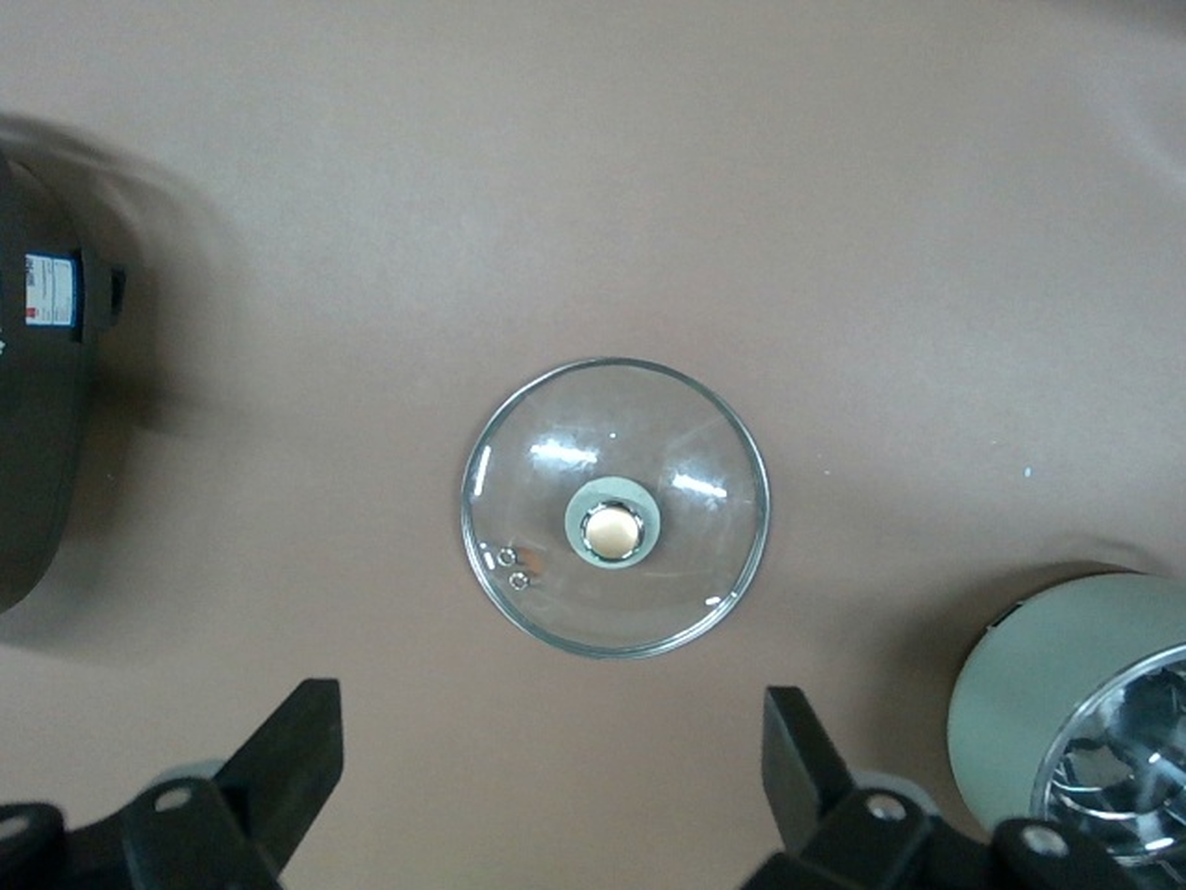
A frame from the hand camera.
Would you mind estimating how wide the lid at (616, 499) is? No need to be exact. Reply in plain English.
Close to 239 mm.
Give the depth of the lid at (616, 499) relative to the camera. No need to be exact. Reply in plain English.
Maybe 522 mm.
